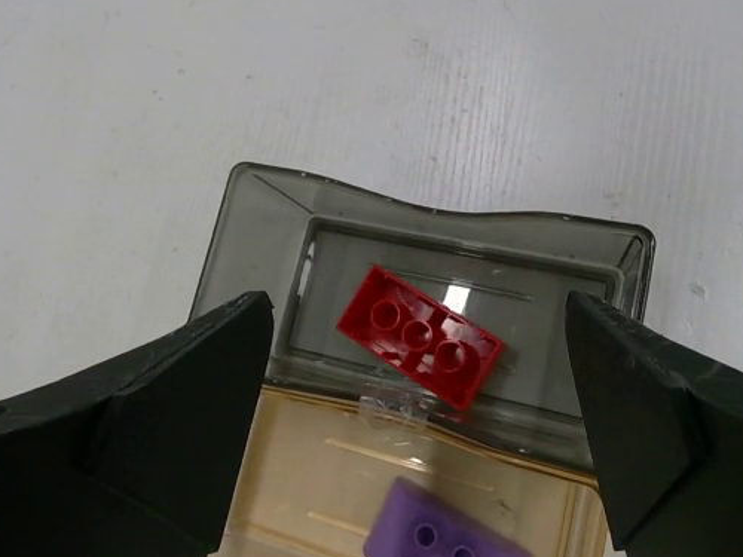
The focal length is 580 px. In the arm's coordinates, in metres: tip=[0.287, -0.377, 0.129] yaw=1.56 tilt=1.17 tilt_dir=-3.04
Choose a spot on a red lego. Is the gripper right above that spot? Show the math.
Red lego: pixel (437, 348)
Where the gripper would land: (482, 342)
Gap right in the image: about -0.017 m
Gap up in the image: about -0.003 m
Image right, in the arm's axes = (cos(yaw), sin(yaw)) = (cos(1.56), sin(1.56)) = (0.011, 1.000)
Image up, in the arm's axes = (-sin(yaw), cos(yaw)) = (-1.000, 0.011)
Move = gap right * image right + gap up * image up = -0.017 * (0.011, 1.000) + (-0.003) * (-1.000, 0.011) = (0.003, -0.017) m
New position = tip + move = (0.287, -0.377) + (0.003, -0.017) = (0.290, -0.394) m
Distance to move = sqrt(0.003^2 + (-0.017)^2) = 0.017 m
Lined up (within 0.02 m)? 0.017 < 0.02, so yes
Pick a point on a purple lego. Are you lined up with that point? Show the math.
Purple lego: pixel (424, 544)
Where the gripper would land: (482, 342)
Gap right in the image: about -0.022 m
Gap up in the image: about -0.077 m
Image right, in the arm's axes = (cos(yaw), sin(yaw)) = (cos(1.56), sin(1.56)) = (0.011, 1.000)
Image up, in the arm's axes = (-sin(yaw), cos(yaw)) = (-1.000, 0.011)
Move = gap right * image right + gap up * image up = -0.022 * (0.011, 1.000) + (-0.077) * (-1.000, 0.011) = (0.077, -0.023) m
New position = tip + move = (0.287, -0.377) + (0.077, -0.023) = (0.364, -0.400) m
Distance to move = sqrt(0.077^2 + (-0.023)^2) = 0.080 m
Lined up (within 0.02 m)? 0.080 >= 0.02, so no
